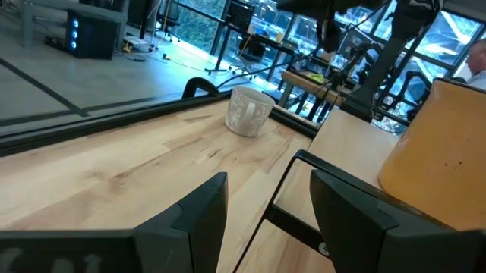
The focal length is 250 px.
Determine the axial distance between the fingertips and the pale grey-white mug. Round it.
approx. 43 centimetres
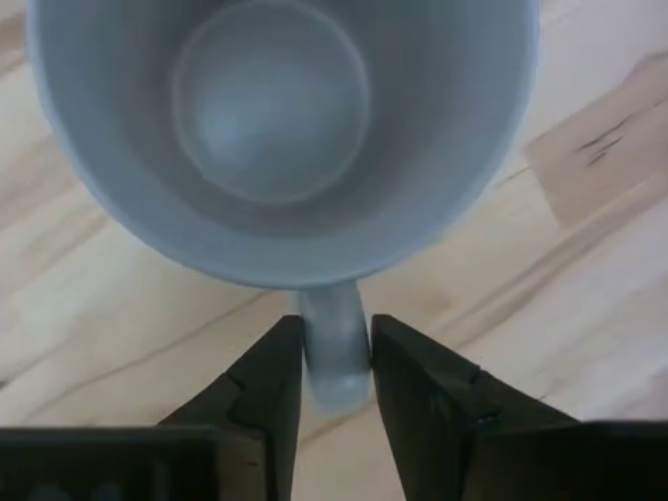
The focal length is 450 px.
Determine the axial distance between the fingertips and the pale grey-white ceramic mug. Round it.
approx. 7 centimetres
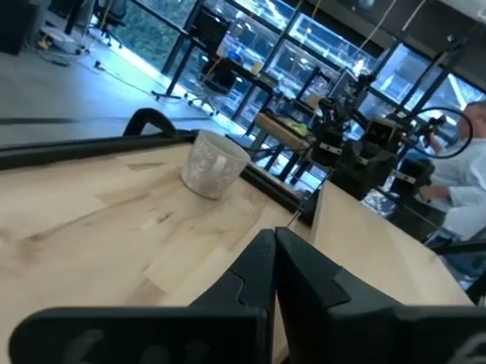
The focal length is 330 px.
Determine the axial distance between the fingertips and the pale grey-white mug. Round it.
approx. 42 centimetres
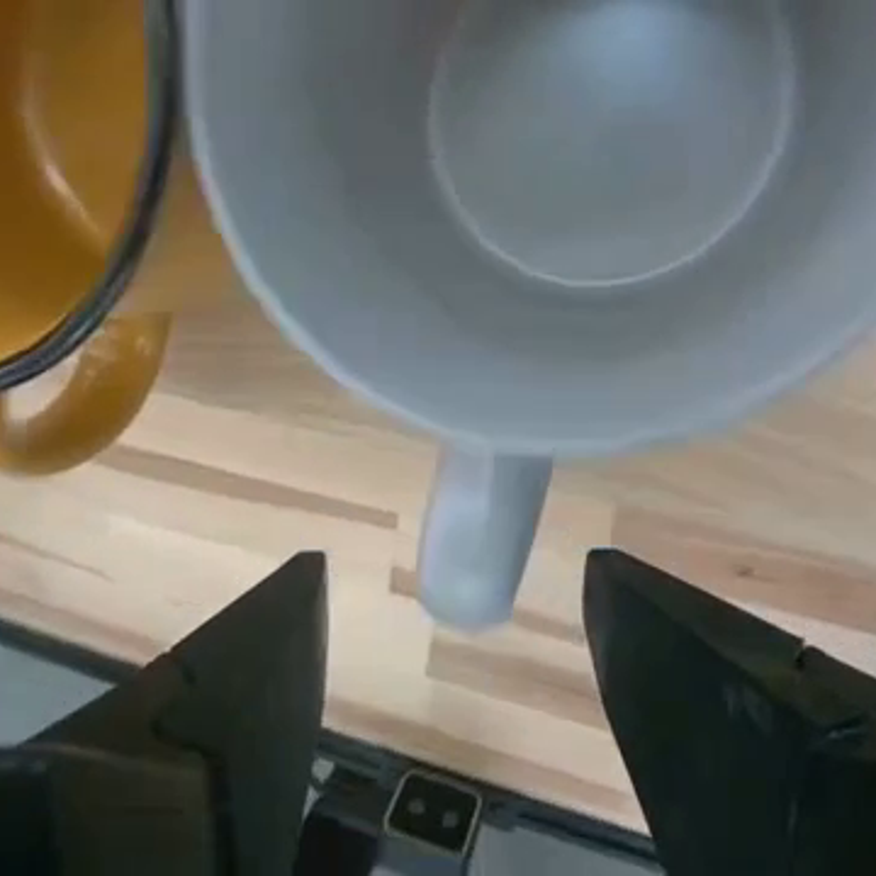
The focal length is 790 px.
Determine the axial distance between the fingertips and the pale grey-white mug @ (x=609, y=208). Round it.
approx. 8 centimetres
